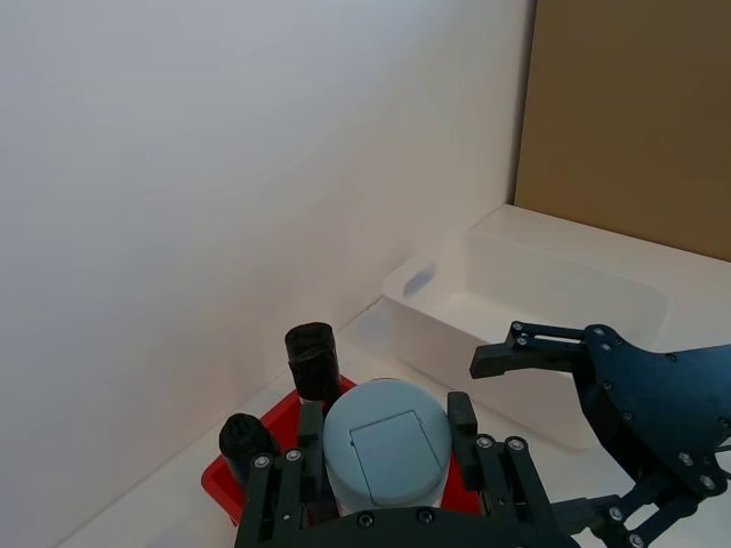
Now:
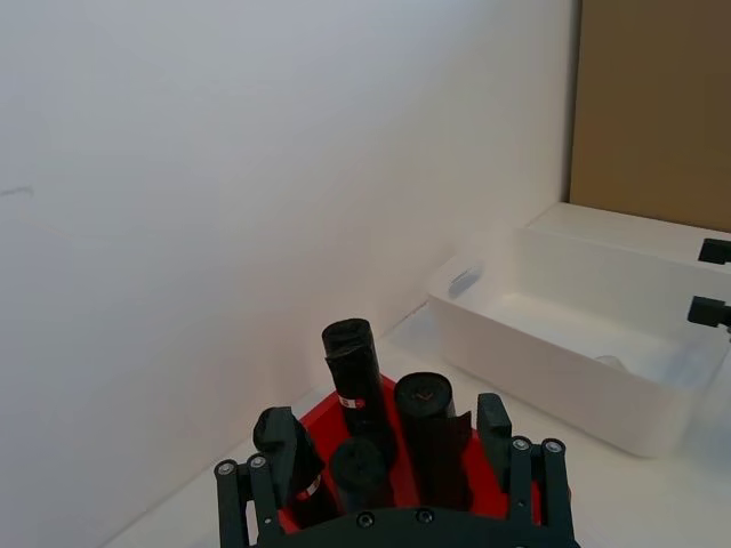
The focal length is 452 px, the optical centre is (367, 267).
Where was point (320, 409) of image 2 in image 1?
[279, 408]
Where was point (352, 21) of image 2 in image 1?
[320, 25]
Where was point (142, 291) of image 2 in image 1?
[99, 294]
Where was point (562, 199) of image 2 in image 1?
[508, 201]
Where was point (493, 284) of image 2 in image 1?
[444, 285]
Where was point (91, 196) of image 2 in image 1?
[48, 198]
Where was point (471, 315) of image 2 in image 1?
[425, 318]
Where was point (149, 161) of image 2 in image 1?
[110, 162]
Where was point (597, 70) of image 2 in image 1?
[546, 82]
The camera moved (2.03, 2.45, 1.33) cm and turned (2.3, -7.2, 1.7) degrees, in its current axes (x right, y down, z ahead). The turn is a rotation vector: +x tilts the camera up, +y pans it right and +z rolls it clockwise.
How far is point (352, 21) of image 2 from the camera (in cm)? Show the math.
Match in image 1: (320, 25)
Lens distortion: small
Corrected for the turn = (320, 25) rotated by (-2.3, 7.2, -1.7) degrees = (371, 50)
Parallax in y = 50 - 21 = 29 px
Pixels from centre = 50 - 267 = -217 px
Depth = (focal length × move down - pixels from centre × move ahead) / parallax = (452 × 2.45 - (-217) × 1.33) / 29 = (1107.4 - (-288.61)) / 29 = 1396.01 / 29 = 48.1 cm
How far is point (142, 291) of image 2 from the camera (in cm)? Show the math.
Match in image 1: (99, 294)
Lens distortion: small
Corrected for the turn = (99, 294) rotated by (-2.3, 7.2, -1.7) degrees = (171, 317)
Parallax in x = 171 - 142 = 29 px
Pixels from centre = 171 - 367 = -196 px
Depth = (focal length × move right - pixels from centre × move ahead) / parallax = (452 × 2.03 - (-196) × 1.33) / 29 = (917.56 - (-260.68)) / 29 = 1178.24 / 29 = 40.6 cm
